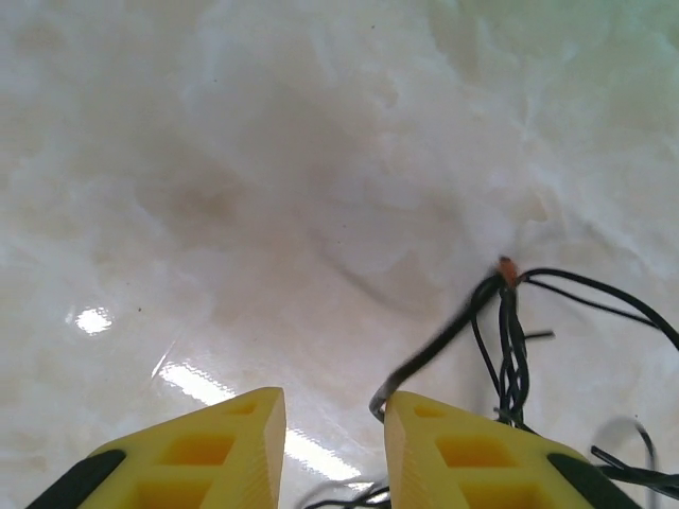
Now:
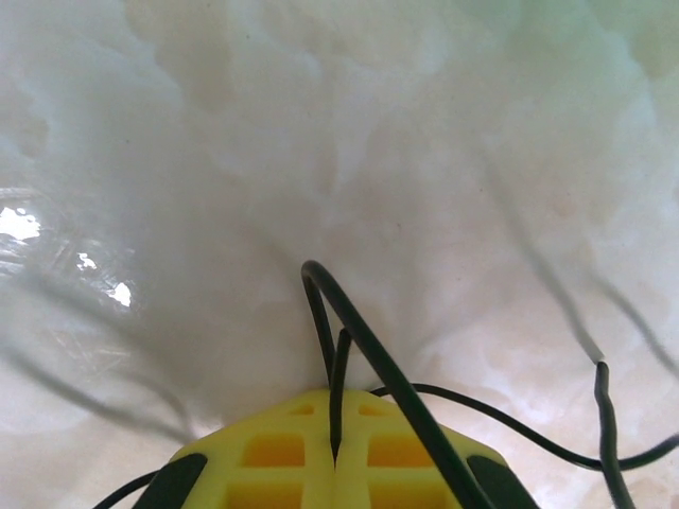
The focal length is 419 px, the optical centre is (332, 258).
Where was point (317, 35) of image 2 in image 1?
[516, 46]
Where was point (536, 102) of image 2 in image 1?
[623, 70]
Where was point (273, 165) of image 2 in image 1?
[497, 110]
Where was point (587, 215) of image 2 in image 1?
[664, 130]
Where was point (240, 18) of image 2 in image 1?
[482, 41]
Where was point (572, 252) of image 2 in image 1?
[659, 154]
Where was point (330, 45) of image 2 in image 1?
[522, 50]
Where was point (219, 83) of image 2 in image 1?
[473, 71]
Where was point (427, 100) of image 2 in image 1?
[568, 73]
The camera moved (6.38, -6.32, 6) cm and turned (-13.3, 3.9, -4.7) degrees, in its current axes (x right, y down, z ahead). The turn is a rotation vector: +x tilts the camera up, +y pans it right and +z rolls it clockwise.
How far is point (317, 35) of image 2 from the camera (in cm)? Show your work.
In image 1: (516, 46)
Lens distortion: small
With the camera's turn undone = (516, 46) rotated by (13.3, -3.9, 4.7) degrees = (532, -67)
Disparity in x = 532 - 317 = 215 px
Pixels from centre = 532 - 332 = 200 px
Depth = (focal length * move right - pixels from centre * move ahead) / disparity = (419 * 6.38 - 200 * 6) / 215 = (2673.22 - 1200) / 215 = 1473.22 / 215 = 6.9 cm
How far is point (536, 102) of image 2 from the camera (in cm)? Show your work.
In image 1: (623, 70)
Lens distortion: small
With the camera's turn undone = (623, 70) rotated by (13.3, -3.9, 4.7) degrees = (638, -22)
Disparity in y = -22 - 102 = -124 px
Pixels from centre = -22 - 258 = -280 px
Depth = (focal length * move down - pixels from centre * move ahead) / disparity = (419 * (-6.32) - (-280) * 6) / (-124) = (-2648.08 - (-1680)) / (-124) = -968.08 / (-124) = 7.8 cm
